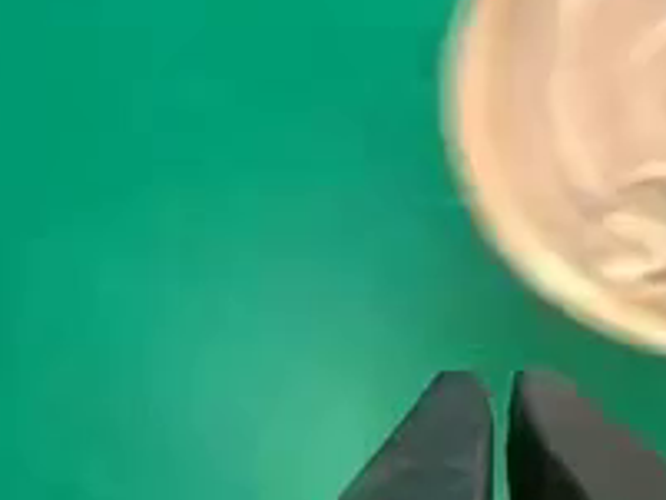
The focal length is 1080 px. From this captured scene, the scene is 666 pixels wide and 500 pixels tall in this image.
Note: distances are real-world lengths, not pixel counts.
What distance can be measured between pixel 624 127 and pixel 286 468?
10.7 centimetres

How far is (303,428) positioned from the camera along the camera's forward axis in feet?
0.77

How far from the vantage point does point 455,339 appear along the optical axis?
0.22 m

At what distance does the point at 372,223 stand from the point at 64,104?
0.08 metres

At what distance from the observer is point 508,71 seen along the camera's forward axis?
181 mm

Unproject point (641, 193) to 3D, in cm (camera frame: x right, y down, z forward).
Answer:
(5.1, -0.9, 17.3)

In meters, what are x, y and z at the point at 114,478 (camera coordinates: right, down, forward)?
(-0.048, 0.051, 0.246)

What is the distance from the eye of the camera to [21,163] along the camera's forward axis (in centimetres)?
26.3

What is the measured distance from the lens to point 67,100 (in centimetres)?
26.0

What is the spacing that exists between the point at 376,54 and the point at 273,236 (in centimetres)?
4.6

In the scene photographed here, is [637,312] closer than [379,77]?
Yes

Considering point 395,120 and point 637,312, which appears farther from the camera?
point 395,120

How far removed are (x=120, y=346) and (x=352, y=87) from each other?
0.08 meters

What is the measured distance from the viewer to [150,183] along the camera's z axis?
250 mm

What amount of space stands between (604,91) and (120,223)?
4.80 inches

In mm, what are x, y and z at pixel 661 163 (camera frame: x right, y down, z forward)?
(54, -14, 172)

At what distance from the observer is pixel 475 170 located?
181 millimetres

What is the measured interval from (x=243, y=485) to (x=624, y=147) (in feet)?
0.37

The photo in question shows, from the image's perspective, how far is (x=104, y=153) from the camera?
255mm

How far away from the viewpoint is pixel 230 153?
244mm
